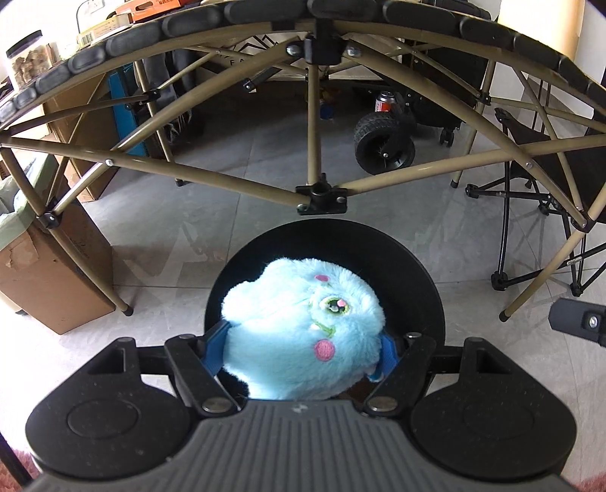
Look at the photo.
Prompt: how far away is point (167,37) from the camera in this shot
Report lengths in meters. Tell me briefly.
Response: Seen from the camera, point (167,37) lies at a depth of 0.083 meters.

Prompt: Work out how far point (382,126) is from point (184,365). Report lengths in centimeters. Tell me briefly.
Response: The 3D distance between point (382,126) and point (184,365) comes to 71.5 centimeters.

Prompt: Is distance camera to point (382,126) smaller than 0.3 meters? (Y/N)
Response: N

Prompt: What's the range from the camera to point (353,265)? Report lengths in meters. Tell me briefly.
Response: The depth of point (353,265) is 0.344 meters.

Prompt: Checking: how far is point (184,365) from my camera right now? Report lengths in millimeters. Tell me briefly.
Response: The camera sees point (184,365) at a depth of 77 millimeters.

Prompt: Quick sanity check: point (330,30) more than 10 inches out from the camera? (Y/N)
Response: N

